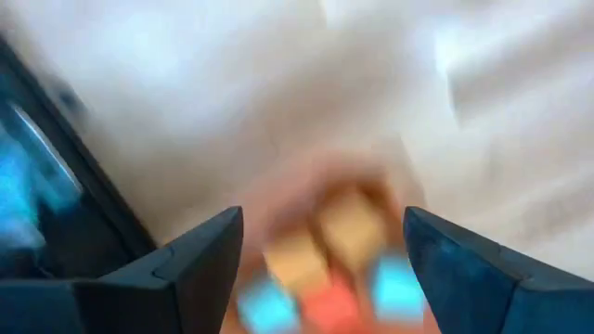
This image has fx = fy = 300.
Plotting raw top-origin pixel (x, y) centers on a standard y-up chart, which point sits nearer the chart's bottom, the orange block at [354, 224] or the small teal cube at [266, 306]?
the orange block

Zoomed in at the bottom of this image and scrolling up, which of the orange block at [354, 224] or the small teal cube at [266, 306] comes into view first?
the small teal cube

